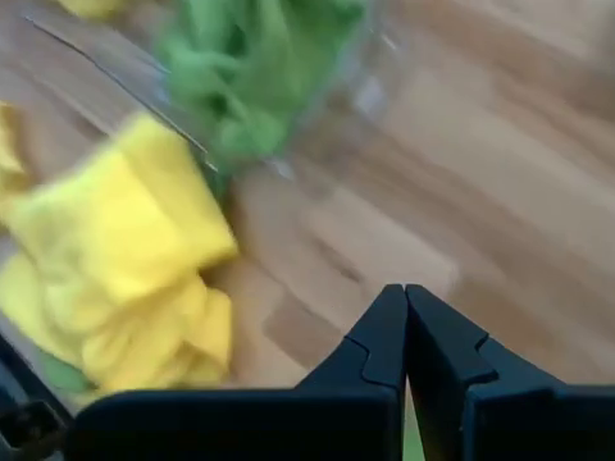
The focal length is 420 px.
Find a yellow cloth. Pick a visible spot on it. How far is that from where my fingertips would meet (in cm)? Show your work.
Where the fingertips would meet: pixel (408, 302), depth ≈ 10.9 cm
Yellow cloth: pixel (121, 231), depth ≈ 30.5 cm
Ahead = object depth - fingertip depth = 30.5 - 10.9 = 19.6 cm
Right of the fingertips ≈ -19.4 cm
Down from the fingertips ≈ -1.9 cm
Distance = sqrt(ahead^2 + right^2 + down^2) = sqrt(19.6^2 + (-19.4)^2 + (-1.9)^2) = 27.6 cm
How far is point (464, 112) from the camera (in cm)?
30.5
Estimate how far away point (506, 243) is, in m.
0.286
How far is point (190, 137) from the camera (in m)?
0.366
